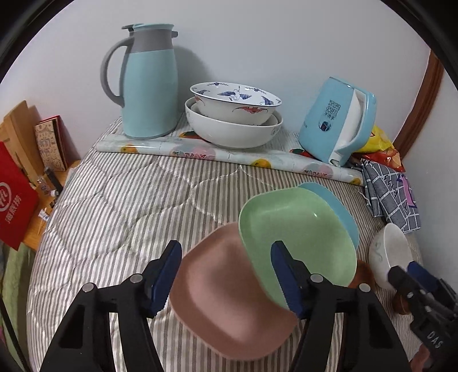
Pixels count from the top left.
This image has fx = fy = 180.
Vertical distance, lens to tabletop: 8.2 inches
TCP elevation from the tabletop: 3.3 inches
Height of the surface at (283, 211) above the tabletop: 1.6 inches
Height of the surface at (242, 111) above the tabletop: 3.7 inches
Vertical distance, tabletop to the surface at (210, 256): 0.6 inches
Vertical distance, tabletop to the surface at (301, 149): 0.0 inches
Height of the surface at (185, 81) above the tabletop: 3.5 inches
